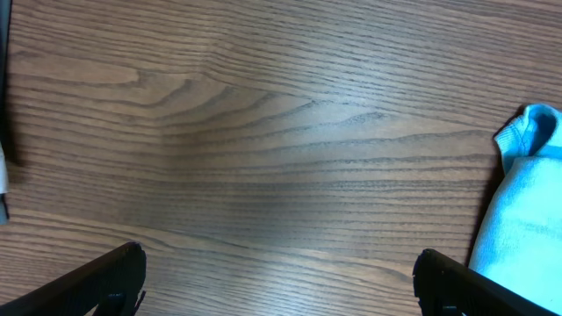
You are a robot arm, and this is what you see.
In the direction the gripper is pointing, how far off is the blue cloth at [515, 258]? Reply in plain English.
Counting only the direction the gripper points, the blue cloth at [515, 258] is ahead of the jaw tips by 8.9 cm.
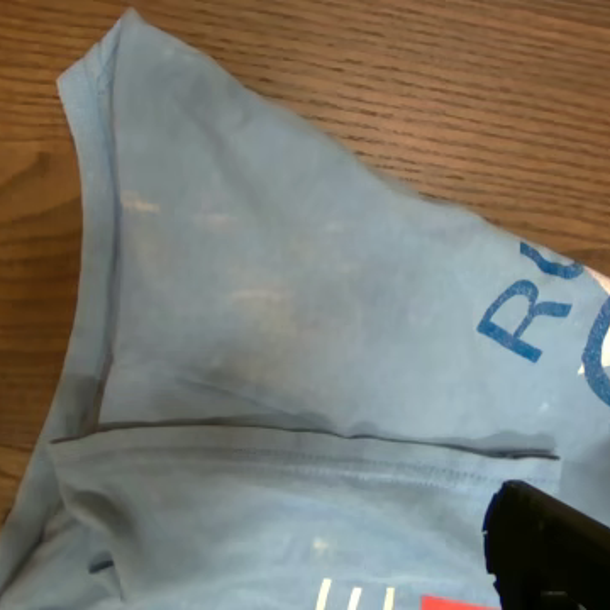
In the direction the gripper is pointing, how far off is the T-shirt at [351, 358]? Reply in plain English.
Counting only the direction the gripper points, the T-shirt at [351, 358] is ahead of the jaw tips by 11.4 cm.
